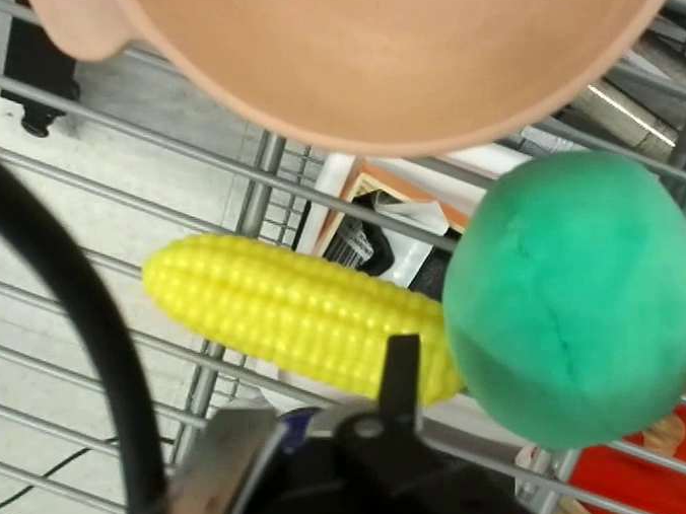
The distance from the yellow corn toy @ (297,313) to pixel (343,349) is 16 mm.
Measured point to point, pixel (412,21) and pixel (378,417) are 120 mm apart.
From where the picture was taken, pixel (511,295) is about 165 mm away.
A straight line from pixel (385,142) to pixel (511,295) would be 45 mm long.
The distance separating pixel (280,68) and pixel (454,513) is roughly 136 mm.
